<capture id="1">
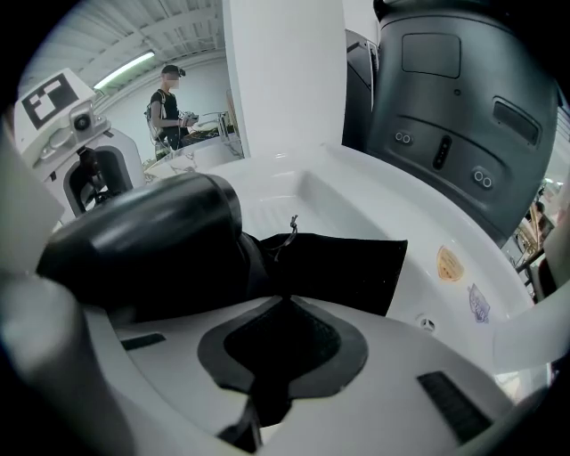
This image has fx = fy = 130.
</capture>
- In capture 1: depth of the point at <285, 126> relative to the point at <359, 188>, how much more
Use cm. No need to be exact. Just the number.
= 6
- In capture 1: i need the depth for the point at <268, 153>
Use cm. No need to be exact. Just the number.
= 27
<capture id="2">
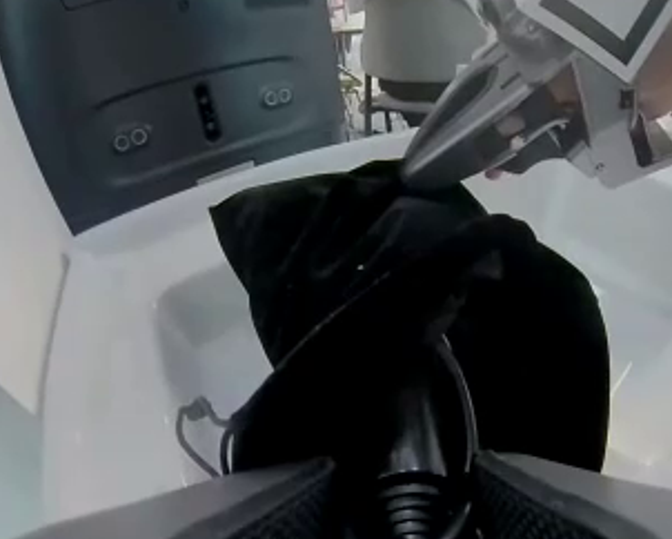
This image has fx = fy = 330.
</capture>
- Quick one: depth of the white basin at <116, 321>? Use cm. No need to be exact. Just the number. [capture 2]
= 22
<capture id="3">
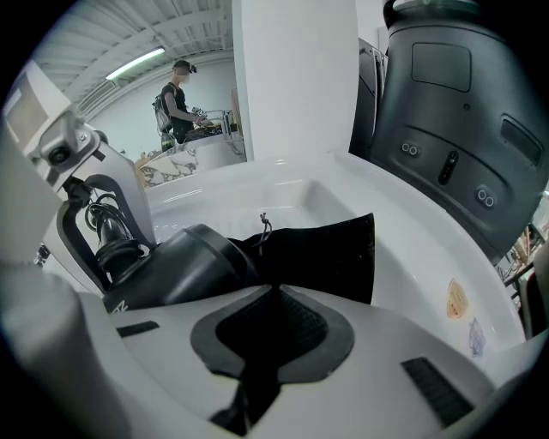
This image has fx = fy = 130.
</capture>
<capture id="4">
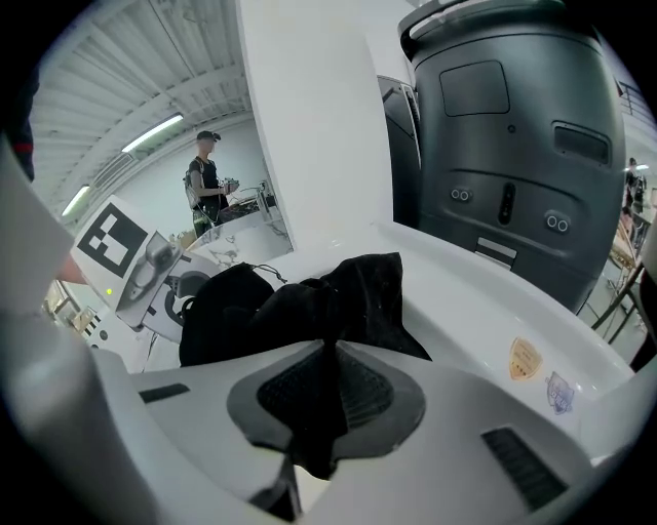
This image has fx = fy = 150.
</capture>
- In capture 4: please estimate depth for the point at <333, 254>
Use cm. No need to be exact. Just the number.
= 28
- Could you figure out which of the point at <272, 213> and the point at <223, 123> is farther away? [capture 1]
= point at <223, 123>
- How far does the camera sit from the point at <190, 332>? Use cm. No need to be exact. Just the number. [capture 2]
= 27
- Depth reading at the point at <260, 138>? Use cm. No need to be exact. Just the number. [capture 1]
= 24
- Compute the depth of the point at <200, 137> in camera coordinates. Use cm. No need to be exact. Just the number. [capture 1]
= 95
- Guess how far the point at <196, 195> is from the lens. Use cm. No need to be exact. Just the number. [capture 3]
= 19
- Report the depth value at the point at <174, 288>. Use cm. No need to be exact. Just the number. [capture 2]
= 26
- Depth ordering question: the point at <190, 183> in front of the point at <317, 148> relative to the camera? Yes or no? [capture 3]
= yes
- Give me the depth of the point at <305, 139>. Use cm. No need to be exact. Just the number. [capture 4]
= 21
